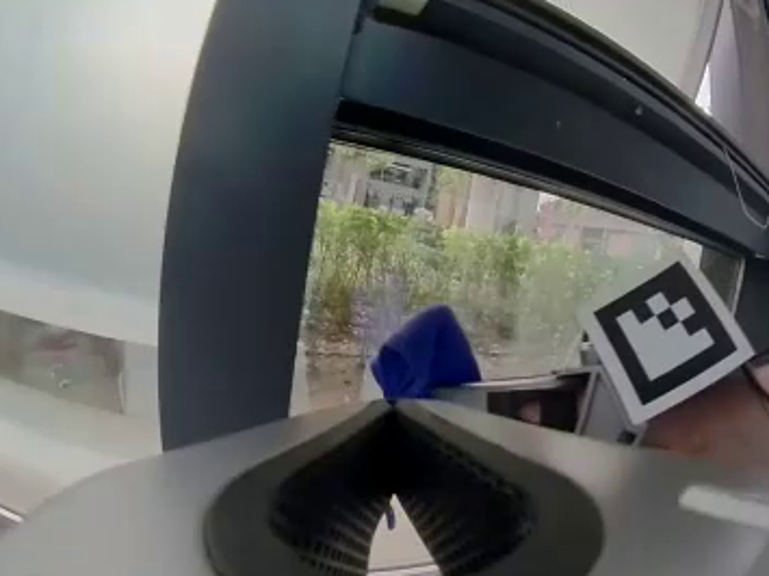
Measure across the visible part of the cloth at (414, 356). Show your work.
Physical span ~ 7.2 cm
Edge pixels: (371, 371), (466, 340)
Apparent span = sqrt((466 - 371)**2 + (371 - 340)**2) = 100 px
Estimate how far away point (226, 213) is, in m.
0.155
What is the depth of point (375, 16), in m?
0.198
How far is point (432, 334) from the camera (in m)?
0.221
